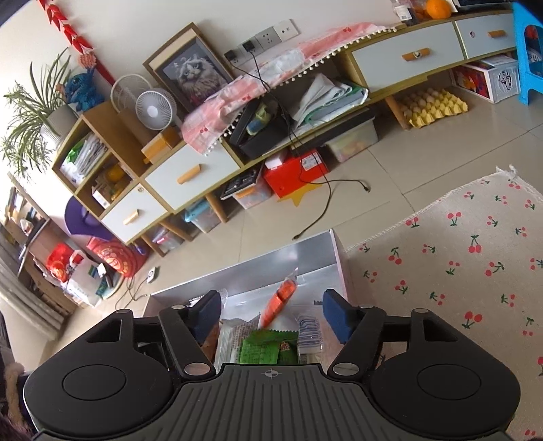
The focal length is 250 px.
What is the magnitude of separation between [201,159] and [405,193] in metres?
0.711

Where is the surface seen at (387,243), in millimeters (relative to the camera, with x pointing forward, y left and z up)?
(223, -109, -9)

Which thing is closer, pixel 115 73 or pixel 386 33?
pixel 386 33

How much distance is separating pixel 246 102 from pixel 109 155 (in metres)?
0.609

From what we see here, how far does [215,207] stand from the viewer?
42.53 inches

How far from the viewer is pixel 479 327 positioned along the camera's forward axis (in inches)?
4.97

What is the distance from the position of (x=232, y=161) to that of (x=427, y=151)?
27.72 inches

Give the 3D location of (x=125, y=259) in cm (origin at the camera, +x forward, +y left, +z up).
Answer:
(130.8, 86.4, -14.8)

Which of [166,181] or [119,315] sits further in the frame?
[166,181]

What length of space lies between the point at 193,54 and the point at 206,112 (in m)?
0.323

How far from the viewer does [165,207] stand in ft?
3.388

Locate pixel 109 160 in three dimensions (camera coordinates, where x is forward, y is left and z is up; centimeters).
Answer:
(103.0, 80.4, 36.2)

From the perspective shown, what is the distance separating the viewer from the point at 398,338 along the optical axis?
3.06 inches

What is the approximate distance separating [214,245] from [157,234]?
36.7 centimetres

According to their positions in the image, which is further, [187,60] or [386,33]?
[187,60]

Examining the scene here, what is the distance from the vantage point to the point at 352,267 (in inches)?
8.99

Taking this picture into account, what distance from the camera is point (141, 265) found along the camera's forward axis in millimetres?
1356

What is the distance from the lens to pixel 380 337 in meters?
0.071

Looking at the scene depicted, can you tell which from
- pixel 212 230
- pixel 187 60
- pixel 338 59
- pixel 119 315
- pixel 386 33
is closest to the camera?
pixel 119 315

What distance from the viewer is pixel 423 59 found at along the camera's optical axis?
0.613 metres

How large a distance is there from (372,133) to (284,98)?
365 mm

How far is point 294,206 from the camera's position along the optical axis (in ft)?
3.045

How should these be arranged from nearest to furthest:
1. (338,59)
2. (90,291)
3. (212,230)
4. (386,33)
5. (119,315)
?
(119,315) < (386,33) < (338,59) < (212,230) < (90,291)
